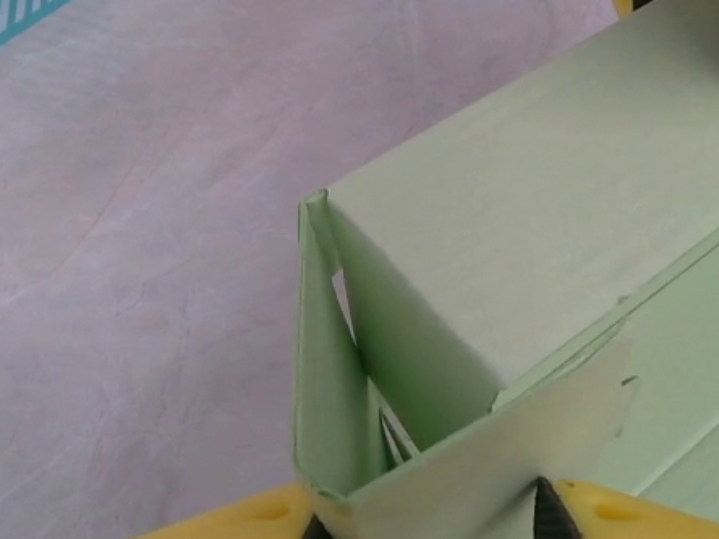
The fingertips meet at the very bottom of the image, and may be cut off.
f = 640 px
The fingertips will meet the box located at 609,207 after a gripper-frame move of 0.023 m to the right, 0.043 m up and 0.013 m forward.
